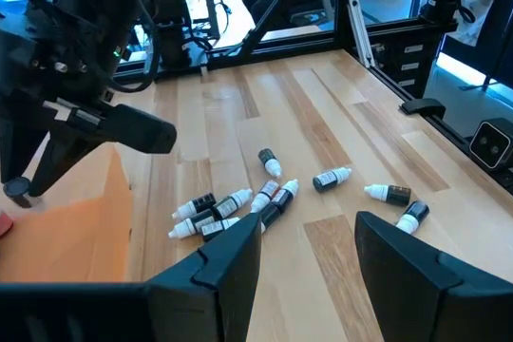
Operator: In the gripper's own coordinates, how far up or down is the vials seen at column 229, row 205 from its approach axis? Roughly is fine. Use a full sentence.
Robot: The gripper's vertical error to the vials seen at column 229, row 205, expressed in its own frame, is 0.09 m down.
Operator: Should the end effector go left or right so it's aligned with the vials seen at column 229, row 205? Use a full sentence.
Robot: The vials seen at column 229, row 205 are positioned to the gripper's left.
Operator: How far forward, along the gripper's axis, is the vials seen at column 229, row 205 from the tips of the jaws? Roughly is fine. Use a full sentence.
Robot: The forward distance from the fingertips along the gripper's pointing direction to the vials seen at column 229, row 205 is 0.20 m.
